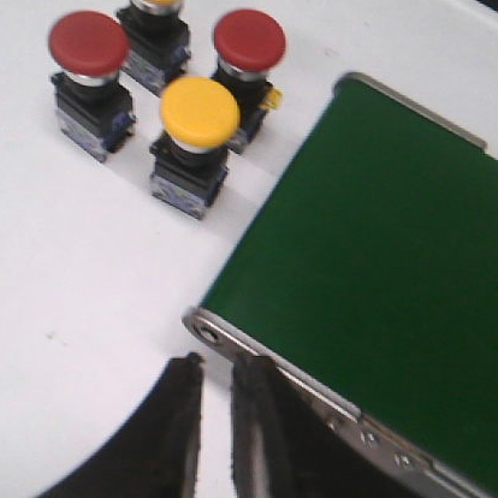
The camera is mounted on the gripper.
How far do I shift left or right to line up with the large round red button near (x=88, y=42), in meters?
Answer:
Should be 0.059m left.
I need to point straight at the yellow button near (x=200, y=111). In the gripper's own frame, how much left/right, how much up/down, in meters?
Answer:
Move 0.006m left and 0.040m up.
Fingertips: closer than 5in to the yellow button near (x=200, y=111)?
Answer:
no
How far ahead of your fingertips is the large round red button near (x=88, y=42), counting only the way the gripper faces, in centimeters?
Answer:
The large round red button near (x=88, y=42): 20.9cm.
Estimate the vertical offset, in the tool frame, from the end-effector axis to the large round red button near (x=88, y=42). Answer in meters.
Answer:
Move the gripper 0.070m up.
